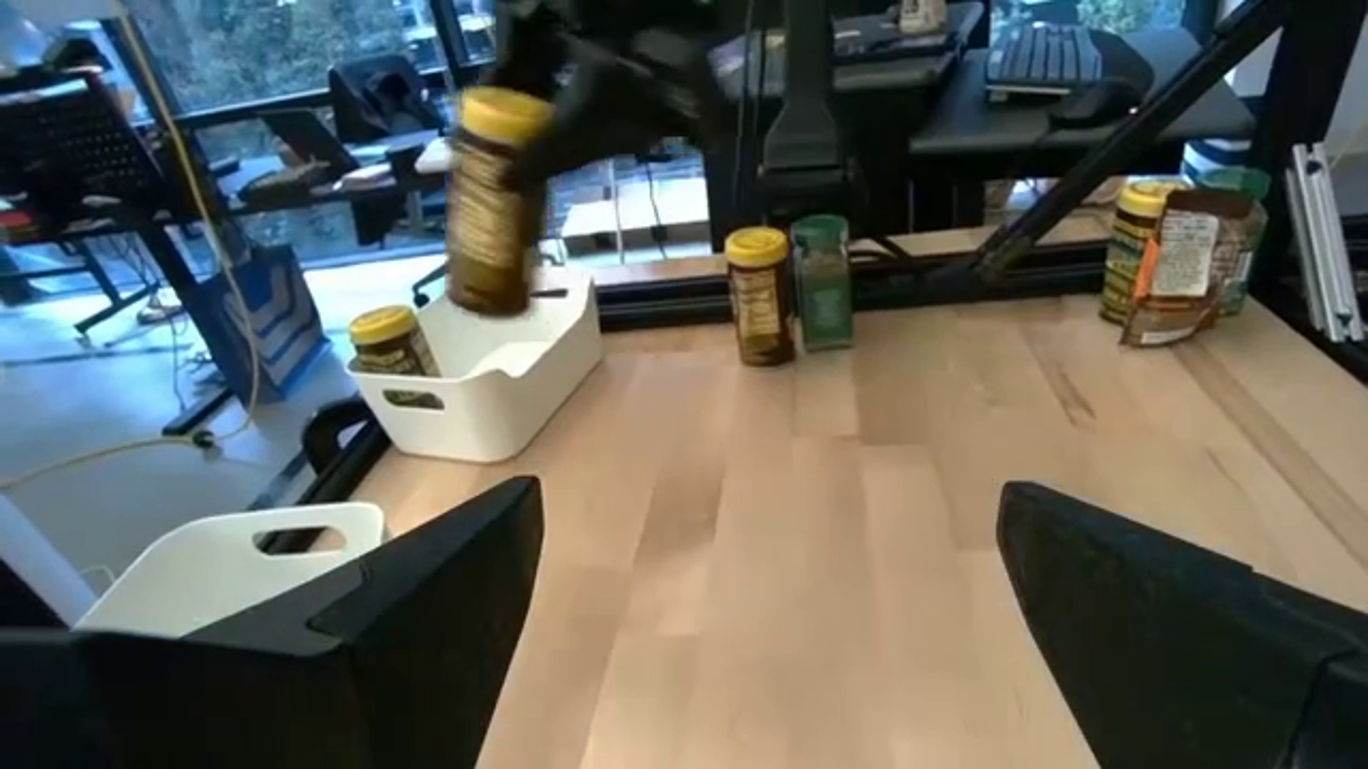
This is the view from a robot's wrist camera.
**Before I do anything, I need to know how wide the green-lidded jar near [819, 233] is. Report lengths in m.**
Around 0.041 m.

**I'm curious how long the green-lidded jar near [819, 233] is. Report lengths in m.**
Around 0.109 m.

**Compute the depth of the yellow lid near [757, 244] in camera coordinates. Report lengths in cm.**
Around 54.2 cm.

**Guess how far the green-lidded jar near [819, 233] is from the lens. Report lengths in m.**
Around 0.553 m.

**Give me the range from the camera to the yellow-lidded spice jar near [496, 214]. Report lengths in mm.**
Around 344 mm.

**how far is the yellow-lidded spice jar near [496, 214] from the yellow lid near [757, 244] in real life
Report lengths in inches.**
Around 9.8 in.

